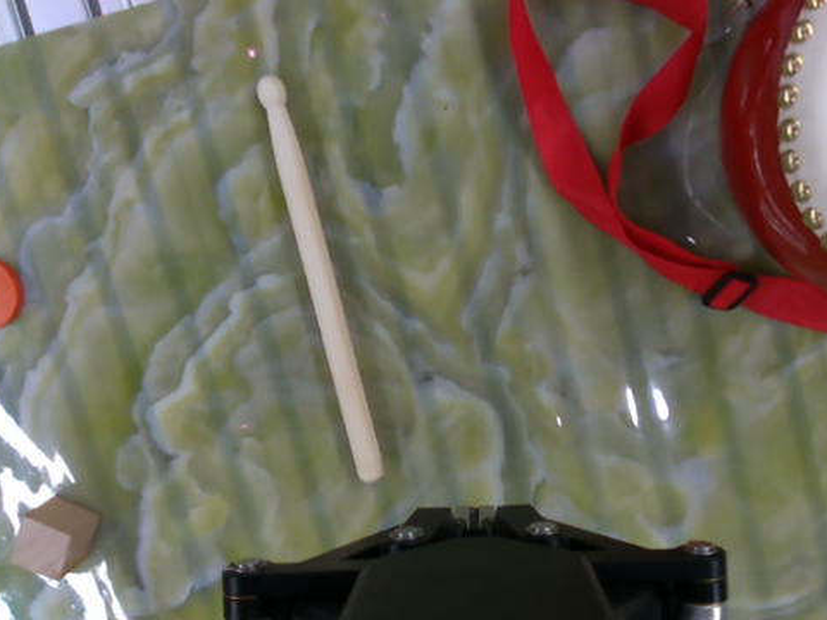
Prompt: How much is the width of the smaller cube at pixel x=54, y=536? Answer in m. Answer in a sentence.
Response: The breadth of the smaller cube at pixel x=54, y=536 is about 0.038 m.

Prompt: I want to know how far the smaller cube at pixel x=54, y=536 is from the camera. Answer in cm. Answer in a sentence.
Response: From where the picture was taken, the smaller cube at pixel x=54, y=536 is about 43.5 cm away.

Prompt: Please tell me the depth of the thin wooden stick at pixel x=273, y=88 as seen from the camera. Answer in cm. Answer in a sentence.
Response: The distance from the camera to the thin wooden stick at pixel x=273, y=88 is 41.5 cm.

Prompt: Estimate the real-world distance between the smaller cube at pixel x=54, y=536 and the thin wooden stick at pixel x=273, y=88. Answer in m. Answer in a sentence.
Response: The Euclidean distance from the smaller cube at pixel x=54, y=536 to the thin wooden stick at pixel x=273, y=88 measures 0.276 m.

